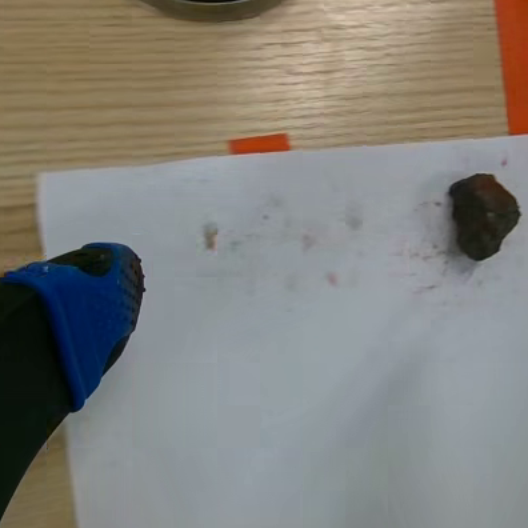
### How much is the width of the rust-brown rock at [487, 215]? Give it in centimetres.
2.1

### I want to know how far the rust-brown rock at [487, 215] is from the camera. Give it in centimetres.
17.1

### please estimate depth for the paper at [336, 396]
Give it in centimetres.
17.8

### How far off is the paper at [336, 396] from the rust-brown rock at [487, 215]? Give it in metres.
0.078

